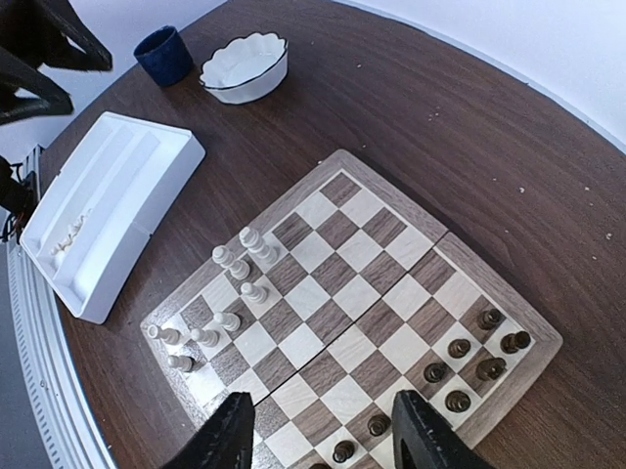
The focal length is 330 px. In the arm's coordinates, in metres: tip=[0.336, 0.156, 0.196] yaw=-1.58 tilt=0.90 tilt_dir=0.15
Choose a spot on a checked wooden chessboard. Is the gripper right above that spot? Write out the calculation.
Checked wooden chessboard: at (373, 285)
Where the gripper would land: (365, 396)
Gap right in the picture ≈ 0.011 m
Gap up in the picture ≈ 0.090 m
Picture right, in the arm's axes = (cos(yaw), sin(yaw)) = (cos(-1.58), sin(-1.58)) = (-0.009, -1.000)
Picture up, in the arm's axes = (-sin(yaw), cos(yaw)) = (1.000, -0.009)
Move = gap right × picture right + gap up × picture up = 0.011 × (-0.009, -1.000) + 0.090 × (1.000, -0.009) = (0.090, -0.012) m
Target = tip + move = (0.336, 0.156) + (0.090, -0.012) = (0.426, 0.144) m
Length of the move = √(0.090² + (-0.012)²) = 0.091 m
Lined up (within 0.02 m)? 0.091 ≥ 0.02, so no
